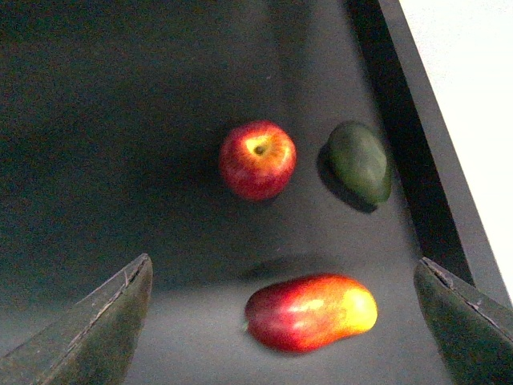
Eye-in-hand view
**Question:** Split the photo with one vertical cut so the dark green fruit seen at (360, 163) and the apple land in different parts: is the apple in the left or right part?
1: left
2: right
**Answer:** 1

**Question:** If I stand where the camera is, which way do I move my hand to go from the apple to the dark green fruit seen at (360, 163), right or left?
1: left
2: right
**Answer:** 2

